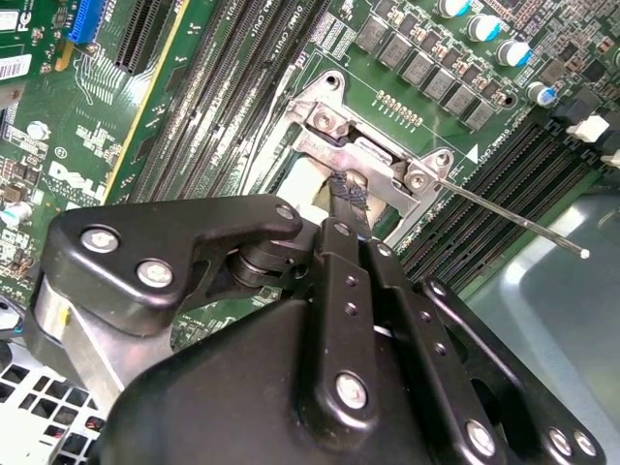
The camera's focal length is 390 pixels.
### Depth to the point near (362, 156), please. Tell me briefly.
The point near (362, 156) sits about 15.4 centimeters away.

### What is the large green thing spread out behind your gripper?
A computer motherboard

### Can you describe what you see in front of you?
I see the inside of a computer, with a green motherboard carrying long black slots, capacitors and a silver metal socket frame near the centre. My black jointed gripper reaches in from the bottom, with its fingertips over the socket area. A white perforated panel shows in the lower left corner.

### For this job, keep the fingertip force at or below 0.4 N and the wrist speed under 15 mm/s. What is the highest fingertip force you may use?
0.4 N

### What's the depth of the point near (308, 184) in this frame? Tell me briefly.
Maybe 16.0 centimeters.

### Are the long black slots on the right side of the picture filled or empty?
The long black slots on the right look empty.

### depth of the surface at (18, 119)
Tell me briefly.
Close to 15.8 centimeters.

